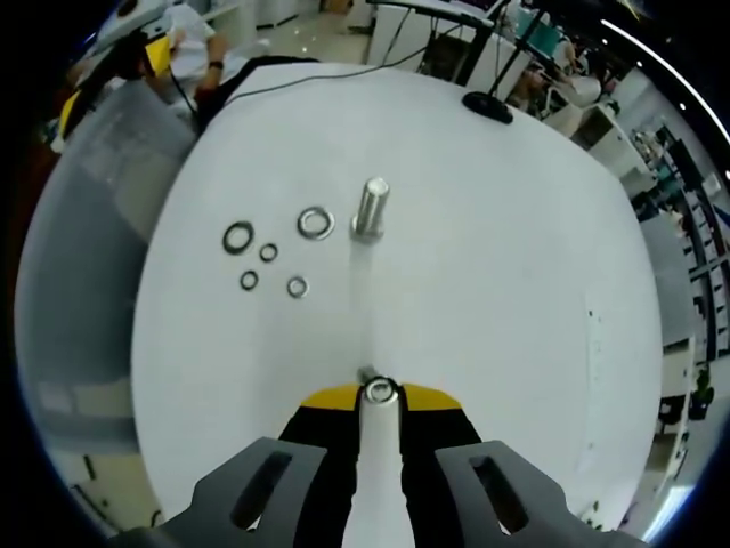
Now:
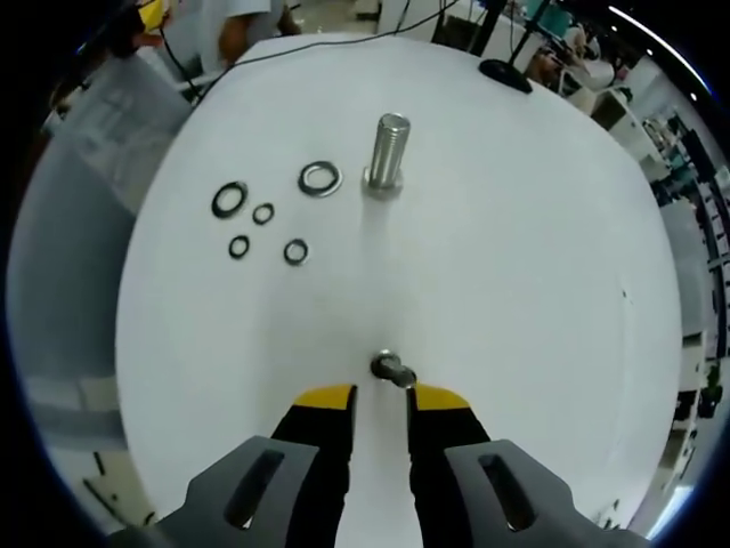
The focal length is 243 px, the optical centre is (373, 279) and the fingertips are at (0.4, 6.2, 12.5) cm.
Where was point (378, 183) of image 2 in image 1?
[363, 230]
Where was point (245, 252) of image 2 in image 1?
[254, 286]
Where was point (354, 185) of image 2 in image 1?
[343, 230]
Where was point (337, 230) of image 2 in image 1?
[330, 269]
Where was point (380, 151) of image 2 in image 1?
[365, 207]
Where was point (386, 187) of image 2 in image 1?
[370, 234]
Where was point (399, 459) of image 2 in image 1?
[391, 460]
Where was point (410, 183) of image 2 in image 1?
[391, 225]
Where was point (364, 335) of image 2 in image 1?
[351, 355]
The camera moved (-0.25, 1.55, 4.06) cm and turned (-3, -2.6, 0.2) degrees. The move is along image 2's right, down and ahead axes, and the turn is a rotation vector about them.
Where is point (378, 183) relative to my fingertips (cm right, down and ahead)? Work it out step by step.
Same point in image 1: (363, 230)
Lens distortion: too large to triangulate
Depth by eye ~ 16.3 cm
Right of the camera ~ 0.4 cm
Down from the camera ~ -6.8 cm
From the fingertips = (right, down, depth) - fingertips = (0.4, -6.8, 16.3) - (0.4, 6.2, 12.5) = (0.0, -13.0, 3.8) cm
Between the fingers? no
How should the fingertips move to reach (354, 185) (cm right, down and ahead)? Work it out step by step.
Same point in image 1: (343, 230)
Lens distortion: too large to triangulate
Depth by eye ~ 17.8 cm
Right of the camera ~ -1.5 cm
Down from the camera ~ -7.3 cm
From the fingertips = (right, down, depth) - fingertips = (-1.5, -7.3, 17.8) - (0.4, 6.2, 12.5) = (-1.9, -13.5, 5.3) cm
Between the fingers? no
